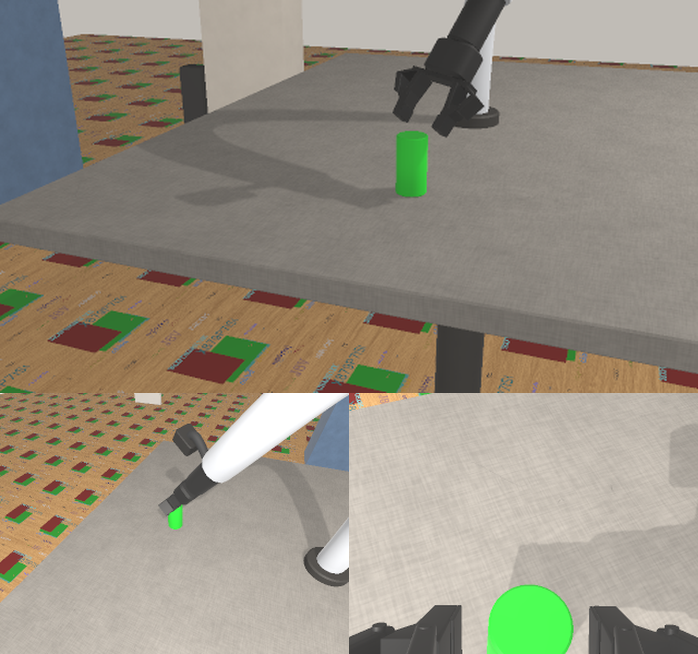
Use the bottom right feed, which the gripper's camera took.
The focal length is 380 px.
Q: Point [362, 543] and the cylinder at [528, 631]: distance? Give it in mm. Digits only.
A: 153
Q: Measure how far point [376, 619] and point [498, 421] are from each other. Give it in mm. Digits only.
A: 194
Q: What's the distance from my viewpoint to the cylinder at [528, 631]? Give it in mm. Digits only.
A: 169
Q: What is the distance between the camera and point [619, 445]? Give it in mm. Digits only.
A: 336
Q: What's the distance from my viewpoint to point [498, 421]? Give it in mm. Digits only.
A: 338
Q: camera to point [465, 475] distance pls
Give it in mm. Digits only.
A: 303
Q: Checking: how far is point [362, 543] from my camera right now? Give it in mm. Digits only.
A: 264
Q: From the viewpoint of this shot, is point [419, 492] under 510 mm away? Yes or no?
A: Yes
